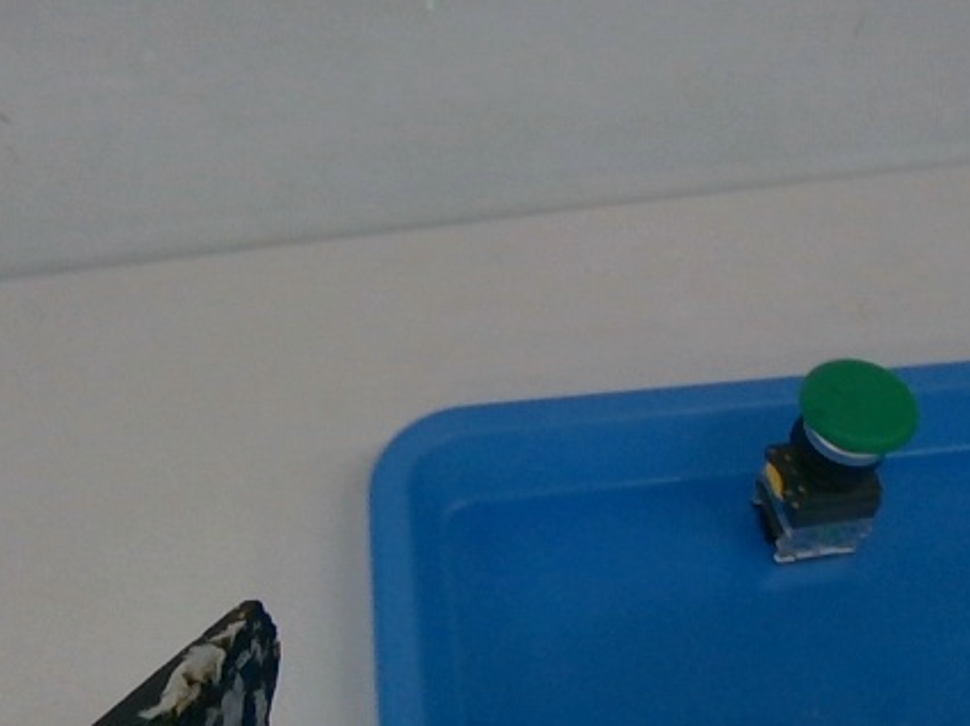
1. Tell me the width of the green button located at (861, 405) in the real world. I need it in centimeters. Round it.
4
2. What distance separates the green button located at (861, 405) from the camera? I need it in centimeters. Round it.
29
